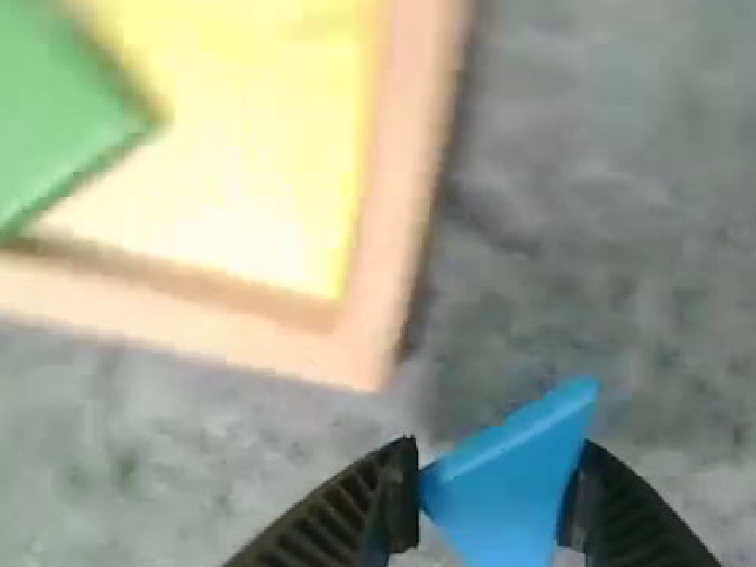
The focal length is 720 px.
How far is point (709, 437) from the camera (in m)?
0.128
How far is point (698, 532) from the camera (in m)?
0.136
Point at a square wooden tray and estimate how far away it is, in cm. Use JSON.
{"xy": [408, 177], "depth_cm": 10.2}
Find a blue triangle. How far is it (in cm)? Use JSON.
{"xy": [520, 516], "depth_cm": 11.9}
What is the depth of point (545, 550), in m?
0.122
